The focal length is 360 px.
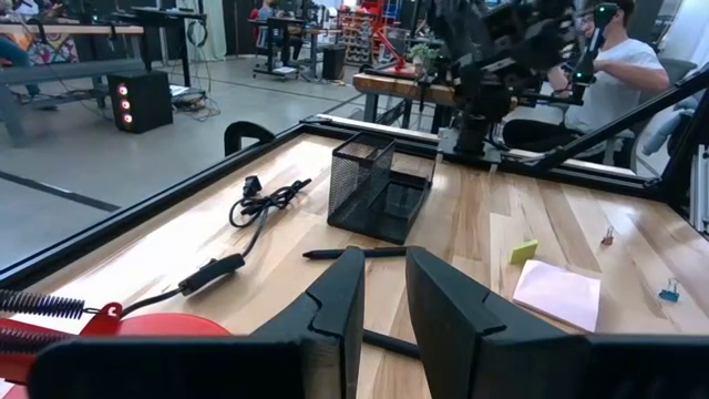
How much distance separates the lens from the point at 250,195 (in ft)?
1.64

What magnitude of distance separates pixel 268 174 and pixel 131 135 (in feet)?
9.69

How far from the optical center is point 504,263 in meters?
0.41

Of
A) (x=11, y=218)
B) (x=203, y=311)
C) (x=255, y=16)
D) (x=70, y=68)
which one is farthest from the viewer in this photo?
(x=255, y=16)

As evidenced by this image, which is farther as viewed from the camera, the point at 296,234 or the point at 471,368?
the point at 296,234

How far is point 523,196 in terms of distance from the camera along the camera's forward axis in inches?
23.27

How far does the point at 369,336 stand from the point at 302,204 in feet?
0.82

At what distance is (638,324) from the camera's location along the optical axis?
1.105 feet

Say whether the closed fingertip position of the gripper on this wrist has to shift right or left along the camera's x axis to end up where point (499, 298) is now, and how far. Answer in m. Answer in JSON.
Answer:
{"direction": "right", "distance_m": 0.018}

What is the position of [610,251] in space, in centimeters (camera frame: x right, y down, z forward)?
(32.4, 6.1, 45.4)

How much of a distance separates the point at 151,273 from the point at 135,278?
0.01 meters

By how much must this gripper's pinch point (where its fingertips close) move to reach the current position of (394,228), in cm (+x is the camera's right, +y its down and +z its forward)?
(3.8, 1.3, 34.8)

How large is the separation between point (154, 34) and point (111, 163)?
67.51 inches

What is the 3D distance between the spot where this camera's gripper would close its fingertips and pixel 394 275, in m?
0.27

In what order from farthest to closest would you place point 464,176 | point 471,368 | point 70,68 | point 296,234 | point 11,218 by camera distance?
point 70,68 > point 11,218 > point 464,176 > point 296,234 > point 471,368

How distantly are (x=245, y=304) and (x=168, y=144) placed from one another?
9.541 feet

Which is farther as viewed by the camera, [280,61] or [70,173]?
[280,61]

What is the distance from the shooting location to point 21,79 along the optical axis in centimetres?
252.1

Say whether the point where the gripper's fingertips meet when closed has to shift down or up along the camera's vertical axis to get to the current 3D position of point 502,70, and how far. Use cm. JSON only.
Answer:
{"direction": "up", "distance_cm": 22.4}

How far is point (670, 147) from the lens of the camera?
600 millimetres

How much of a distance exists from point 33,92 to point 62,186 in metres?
1.70

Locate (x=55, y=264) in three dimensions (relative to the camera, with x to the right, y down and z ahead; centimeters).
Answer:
(-28.8, 5.8, 33.9)

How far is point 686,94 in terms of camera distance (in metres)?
0.53

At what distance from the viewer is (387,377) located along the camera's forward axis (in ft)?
0.87

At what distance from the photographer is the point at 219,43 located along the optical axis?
4537mm

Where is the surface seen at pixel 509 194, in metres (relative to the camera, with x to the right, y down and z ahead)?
(0.251, -0.015, 0.591)
